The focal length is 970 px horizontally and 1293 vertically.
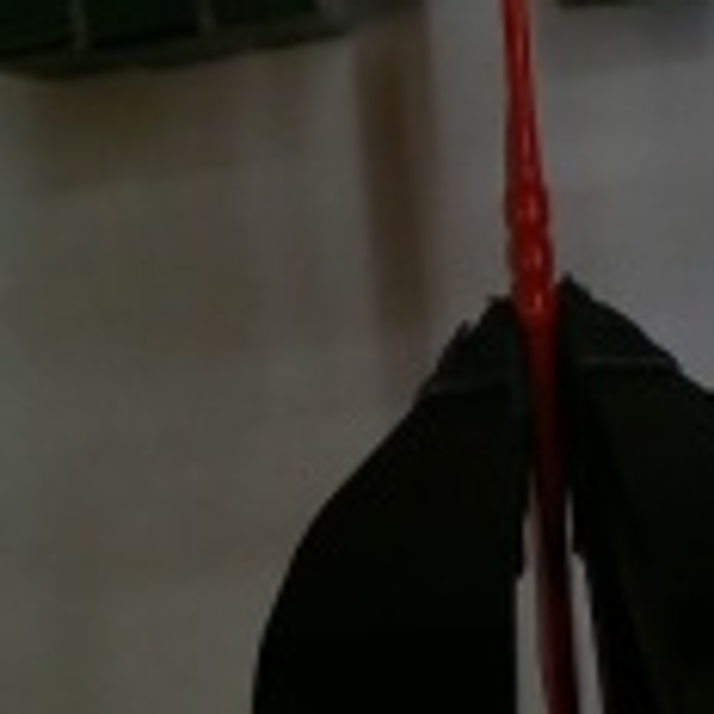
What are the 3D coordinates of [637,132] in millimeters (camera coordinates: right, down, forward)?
(63, -38, 208)

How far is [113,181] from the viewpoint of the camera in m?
0.227

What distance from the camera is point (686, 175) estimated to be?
0.681ft

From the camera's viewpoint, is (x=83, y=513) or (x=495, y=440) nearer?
(x=495, y=440)

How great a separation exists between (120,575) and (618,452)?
165mm

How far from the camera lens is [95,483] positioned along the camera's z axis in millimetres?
234

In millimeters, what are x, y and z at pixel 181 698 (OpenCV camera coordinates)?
(-40, 59, 235)

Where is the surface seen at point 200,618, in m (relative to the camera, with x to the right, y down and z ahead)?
(-0.035, 0.045, 0.233)

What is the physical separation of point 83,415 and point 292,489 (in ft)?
0.163

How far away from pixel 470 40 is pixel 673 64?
0.151 ft

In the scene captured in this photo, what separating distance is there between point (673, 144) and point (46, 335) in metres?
0.147

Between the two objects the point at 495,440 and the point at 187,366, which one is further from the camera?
the point at 187,366

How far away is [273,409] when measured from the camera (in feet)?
0.742

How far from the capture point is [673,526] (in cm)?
8.2

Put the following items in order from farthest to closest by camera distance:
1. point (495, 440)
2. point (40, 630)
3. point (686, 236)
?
point (40, 630)
point (686, 236)
point (495, 440)

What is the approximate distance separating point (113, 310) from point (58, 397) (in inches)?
0.78

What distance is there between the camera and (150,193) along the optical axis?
0.741 ft

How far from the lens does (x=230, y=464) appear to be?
0.229 m

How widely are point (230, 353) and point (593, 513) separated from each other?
0.135m

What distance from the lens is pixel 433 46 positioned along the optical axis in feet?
0.700

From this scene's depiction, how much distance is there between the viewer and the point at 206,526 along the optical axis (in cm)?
23.1

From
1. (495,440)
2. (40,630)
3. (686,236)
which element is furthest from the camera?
(40,630)

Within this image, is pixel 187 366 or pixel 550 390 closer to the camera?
pixel 550 390
